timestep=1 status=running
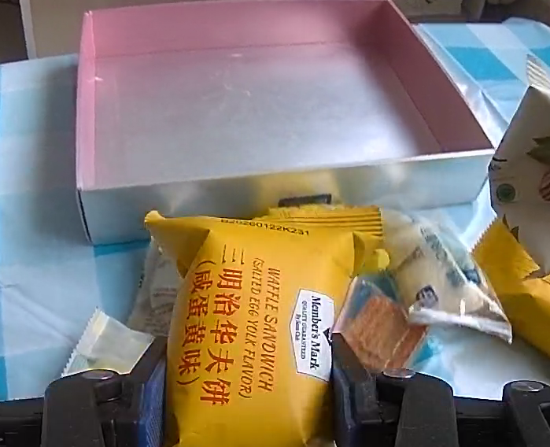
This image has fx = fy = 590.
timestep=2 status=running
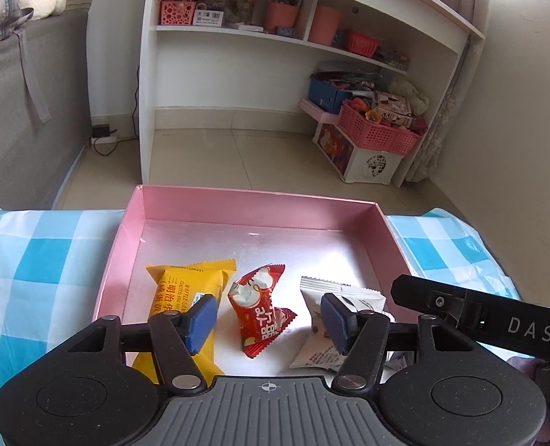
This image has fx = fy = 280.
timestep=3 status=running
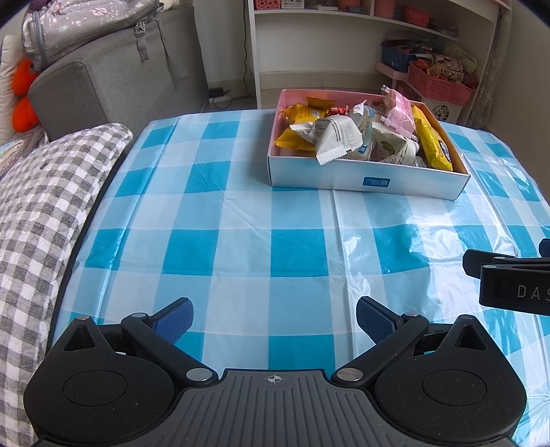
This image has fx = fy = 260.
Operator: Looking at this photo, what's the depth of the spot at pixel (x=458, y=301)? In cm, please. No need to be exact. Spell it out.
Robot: Twenty-one centimetres.
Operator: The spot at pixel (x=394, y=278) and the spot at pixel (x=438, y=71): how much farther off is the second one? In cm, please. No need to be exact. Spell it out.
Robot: Forty-nine centimetres.
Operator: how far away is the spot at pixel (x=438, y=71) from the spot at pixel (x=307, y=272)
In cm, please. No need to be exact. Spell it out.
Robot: One hundred six centimetres.
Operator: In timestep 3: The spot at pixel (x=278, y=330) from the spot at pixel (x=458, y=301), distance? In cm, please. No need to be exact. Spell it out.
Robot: Eighteen centimetres.
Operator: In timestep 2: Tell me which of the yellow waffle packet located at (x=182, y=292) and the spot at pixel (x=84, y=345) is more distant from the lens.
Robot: The yellow waffle packet located at (x=182, y=292).
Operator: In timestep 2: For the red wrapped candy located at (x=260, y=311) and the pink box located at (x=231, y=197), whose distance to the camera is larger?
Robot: The pink box.
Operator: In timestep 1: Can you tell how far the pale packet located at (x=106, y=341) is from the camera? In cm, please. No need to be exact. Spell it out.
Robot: Twenty-seven centimetres.
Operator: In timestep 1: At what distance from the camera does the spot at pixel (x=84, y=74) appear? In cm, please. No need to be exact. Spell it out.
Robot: Thirty-seven centimetres.
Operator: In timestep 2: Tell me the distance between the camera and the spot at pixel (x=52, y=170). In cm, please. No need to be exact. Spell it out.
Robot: Fifty-six centimetres.
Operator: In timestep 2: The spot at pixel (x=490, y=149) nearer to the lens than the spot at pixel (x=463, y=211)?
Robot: Yes.
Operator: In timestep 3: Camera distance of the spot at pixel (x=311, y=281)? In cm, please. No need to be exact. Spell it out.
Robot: Twenty-four centimetres.
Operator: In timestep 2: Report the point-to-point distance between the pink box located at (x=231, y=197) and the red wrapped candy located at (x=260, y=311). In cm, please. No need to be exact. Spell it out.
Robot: Twelve centimetres.
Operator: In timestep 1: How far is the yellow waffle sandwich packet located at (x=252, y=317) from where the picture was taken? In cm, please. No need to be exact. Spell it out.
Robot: Thirteen centimetres.
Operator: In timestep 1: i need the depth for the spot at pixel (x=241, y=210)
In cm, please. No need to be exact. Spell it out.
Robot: Thirty-three centimetres.
